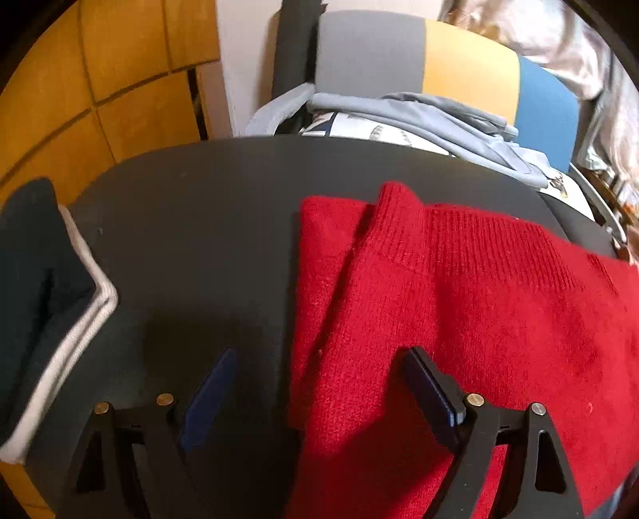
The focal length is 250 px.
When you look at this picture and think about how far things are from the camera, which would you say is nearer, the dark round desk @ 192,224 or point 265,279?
Pretty sure it's point 265,279.

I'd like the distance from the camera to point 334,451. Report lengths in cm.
It's 8.3 cm away.

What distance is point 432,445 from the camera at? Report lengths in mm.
Maybe 81 mm.

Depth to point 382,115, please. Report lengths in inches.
21.7 in.

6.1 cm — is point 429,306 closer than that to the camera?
No.

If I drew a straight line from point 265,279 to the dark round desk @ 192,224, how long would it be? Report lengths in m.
roughly 0.105 m

